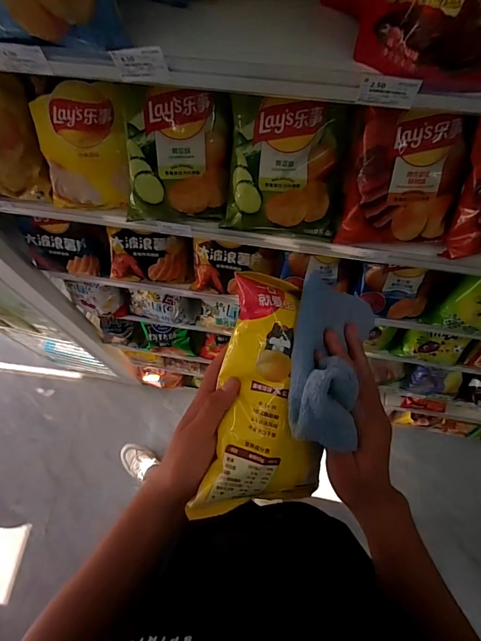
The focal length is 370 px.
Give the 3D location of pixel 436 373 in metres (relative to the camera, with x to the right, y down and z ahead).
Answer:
(0.527, 0.142, 1.003)

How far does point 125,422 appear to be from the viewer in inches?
61.59

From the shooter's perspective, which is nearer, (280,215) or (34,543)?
(280,215)

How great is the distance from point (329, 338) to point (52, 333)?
0.978 meters

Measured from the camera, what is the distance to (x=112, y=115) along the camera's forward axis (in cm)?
47.9

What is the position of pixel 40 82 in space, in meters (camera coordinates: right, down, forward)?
(-0.243, -0.289, 0.454)

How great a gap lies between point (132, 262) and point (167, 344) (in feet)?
1.270

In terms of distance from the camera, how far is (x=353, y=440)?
325mm

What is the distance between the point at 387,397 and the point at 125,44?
1.226 metres

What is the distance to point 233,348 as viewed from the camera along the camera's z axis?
1.189 feet

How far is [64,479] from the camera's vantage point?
1454mm

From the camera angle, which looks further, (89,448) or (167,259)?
(89,448)

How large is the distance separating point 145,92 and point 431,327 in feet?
2.058

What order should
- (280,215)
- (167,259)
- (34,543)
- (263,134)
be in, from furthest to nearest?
1. (34,543)
2. (167,259)
3. (280,215)
4. (263,134)

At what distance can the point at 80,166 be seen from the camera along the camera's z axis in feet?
1.647

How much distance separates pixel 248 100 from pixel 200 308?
543 millimetres

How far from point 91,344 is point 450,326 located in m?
0.967

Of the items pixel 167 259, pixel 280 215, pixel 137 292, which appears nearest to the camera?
pixel 280 215

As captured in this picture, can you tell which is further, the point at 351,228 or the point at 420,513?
the point at 420,513

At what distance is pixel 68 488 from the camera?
1445 mm

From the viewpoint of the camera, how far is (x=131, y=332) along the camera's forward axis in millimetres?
1082

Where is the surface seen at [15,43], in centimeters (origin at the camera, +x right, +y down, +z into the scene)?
(-21.2, -26.0, 35.0)

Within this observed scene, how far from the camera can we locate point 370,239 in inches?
20.10
